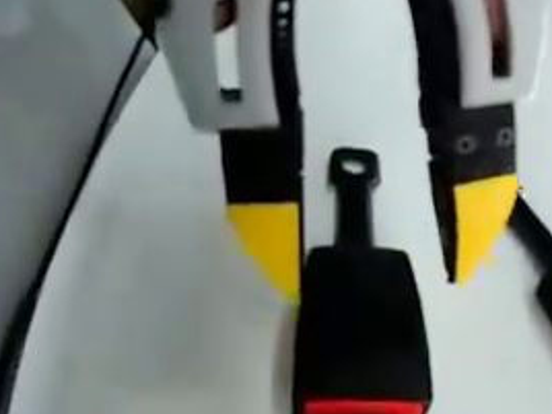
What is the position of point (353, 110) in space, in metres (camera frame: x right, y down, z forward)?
(0.051, -0.067, 0.289)

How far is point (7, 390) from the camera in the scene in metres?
0.177

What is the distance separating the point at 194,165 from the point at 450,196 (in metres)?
0.171

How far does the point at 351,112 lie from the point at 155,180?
0.135 meters

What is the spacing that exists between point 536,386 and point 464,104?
0.134 meters

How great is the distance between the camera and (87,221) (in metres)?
0.237

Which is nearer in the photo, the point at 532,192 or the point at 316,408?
the point at 316,408

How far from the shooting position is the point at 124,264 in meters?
0.214

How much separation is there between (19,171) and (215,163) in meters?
0.119

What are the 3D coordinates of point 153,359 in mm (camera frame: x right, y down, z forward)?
(-56, 65, 179)

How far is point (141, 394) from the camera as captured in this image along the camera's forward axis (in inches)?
6.63

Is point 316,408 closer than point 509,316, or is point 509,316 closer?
point 316,408

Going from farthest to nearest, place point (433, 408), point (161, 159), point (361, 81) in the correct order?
1. point (361, 81)
2. point (161, 159)
3. point (433, 408)

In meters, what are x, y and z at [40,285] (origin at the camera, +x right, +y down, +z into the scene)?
(-0.138, 0.040, 0.224)

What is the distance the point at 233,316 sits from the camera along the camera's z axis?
0.192 m

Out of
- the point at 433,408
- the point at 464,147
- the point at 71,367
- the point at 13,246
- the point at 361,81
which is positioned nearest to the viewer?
the point at 464,147

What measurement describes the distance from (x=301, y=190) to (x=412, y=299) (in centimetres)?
6.7

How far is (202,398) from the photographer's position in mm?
167

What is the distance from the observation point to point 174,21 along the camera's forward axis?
9.9 centimetres

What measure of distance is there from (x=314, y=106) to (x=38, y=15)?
19.9cm

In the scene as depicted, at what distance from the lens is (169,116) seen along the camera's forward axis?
0.973 ft

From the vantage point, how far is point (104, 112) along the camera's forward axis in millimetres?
305

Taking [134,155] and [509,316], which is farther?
[134,155]
